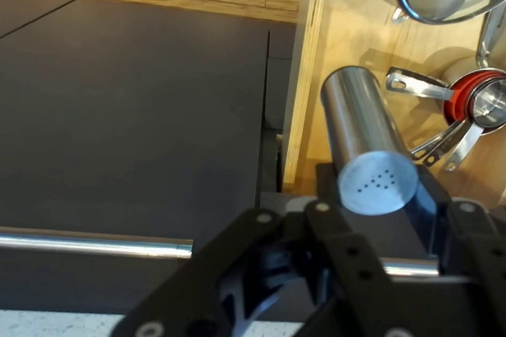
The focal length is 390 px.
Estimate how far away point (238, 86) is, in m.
0.60
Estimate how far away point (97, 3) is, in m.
0.86
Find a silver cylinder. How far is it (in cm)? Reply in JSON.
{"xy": [360, 117], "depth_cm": 17.1}
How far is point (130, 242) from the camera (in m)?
0.27
